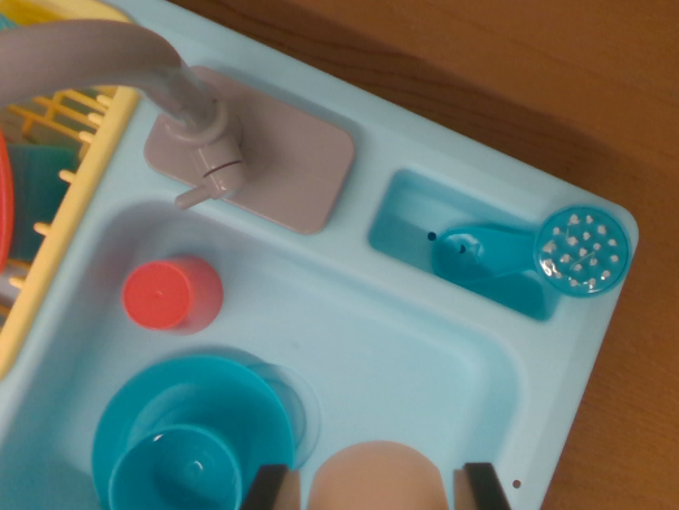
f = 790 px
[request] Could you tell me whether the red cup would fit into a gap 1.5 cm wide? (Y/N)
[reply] N
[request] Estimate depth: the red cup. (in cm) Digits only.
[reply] 35.8
